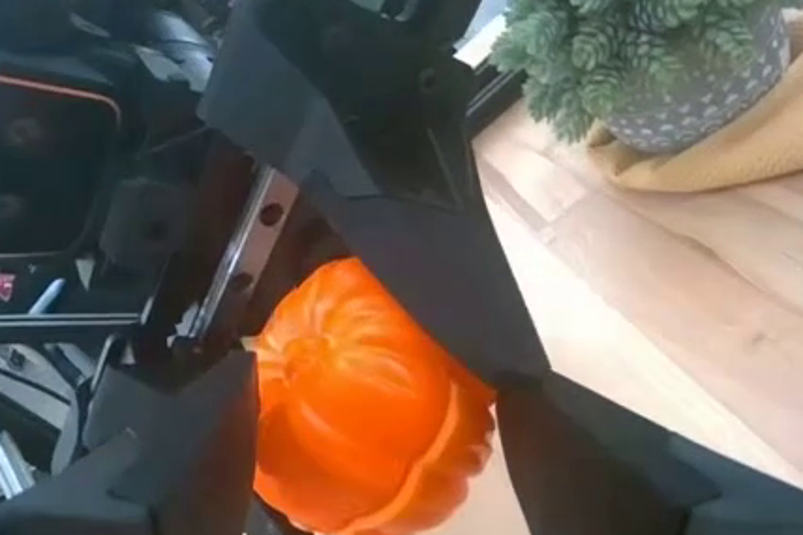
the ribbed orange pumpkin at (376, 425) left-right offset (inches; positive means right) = -0.1
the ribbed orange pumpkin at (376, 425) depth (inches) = 4.0
